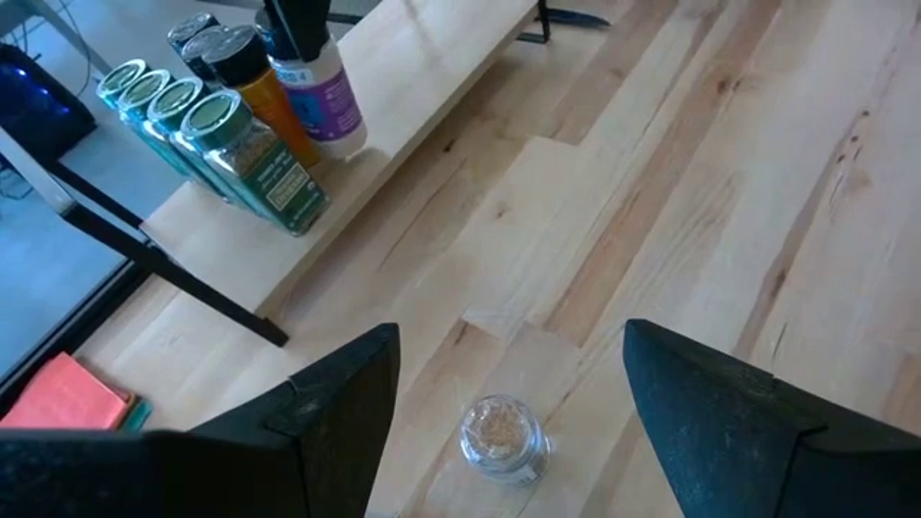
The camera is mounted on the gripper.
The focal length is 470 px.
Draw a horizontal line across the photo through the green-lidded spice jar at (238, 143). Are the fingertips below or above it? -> below
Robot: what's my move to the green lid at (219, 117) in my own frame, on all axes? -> left by 16.4 cm, then up by 4.2 cm, then forward by 20.5 cm
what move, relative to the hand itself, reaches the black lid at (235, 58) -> left by 17.5 cm, then up by 8.0 cm, then forward by 26.3 cm
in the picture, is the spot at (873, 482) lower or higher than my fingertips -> lower
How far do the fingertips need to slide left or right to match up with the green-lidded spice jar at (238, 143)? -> left by 15.7 cm
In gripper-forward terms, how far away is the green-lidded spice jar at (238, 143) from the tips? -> 21.0 cm
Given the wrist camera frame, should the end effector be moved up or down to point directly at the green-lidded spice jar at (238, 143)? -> up
